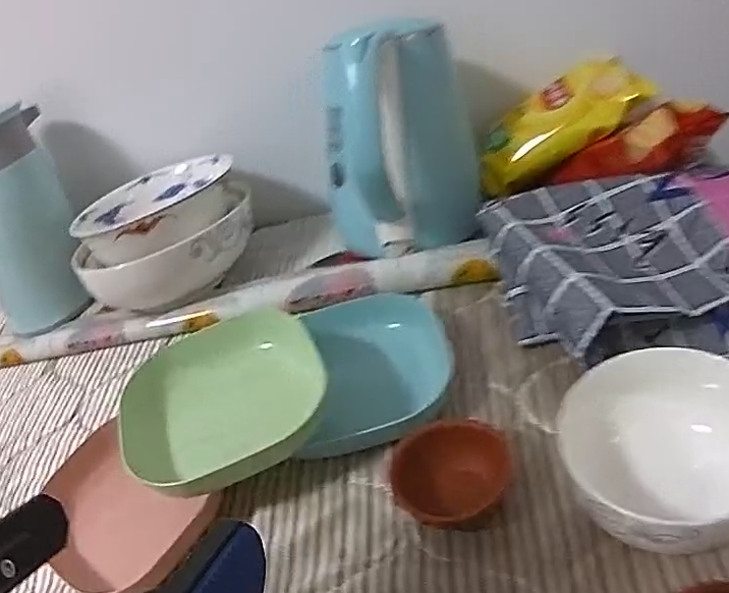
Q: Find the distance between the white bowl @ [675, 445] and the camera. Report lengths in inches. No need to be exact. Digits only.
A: 12
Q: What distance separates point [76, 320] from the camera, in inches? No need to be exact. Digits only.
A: 25
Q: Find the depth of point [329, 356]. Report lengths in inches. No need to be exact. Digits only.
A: 19
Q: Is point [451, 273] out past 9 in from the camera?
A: yes
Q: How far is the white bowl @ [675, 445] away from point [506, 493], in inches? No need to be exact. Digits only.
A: 4
